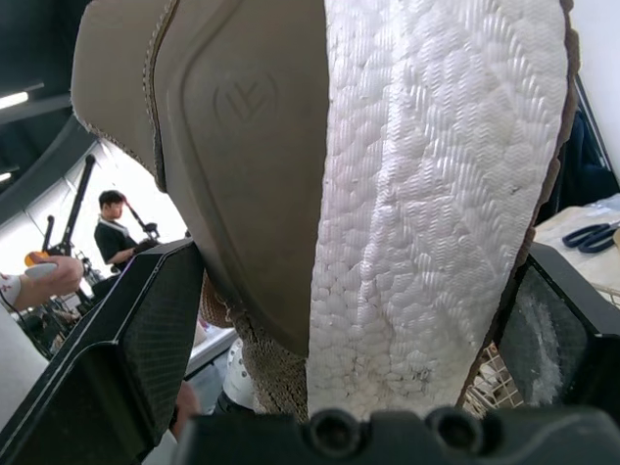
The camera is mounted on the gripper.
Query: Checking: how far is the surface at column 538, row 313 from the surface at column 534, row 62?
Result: 4.4 cm
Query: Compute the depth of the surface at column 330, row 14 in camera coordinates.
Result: 6.7 cm
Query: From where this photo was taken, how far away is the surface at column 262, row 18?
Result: 7.5 cm
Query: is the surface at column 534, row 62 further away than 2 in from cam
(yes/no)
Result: yes
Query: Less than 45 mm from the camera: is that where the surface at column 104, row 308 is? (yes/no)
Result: no
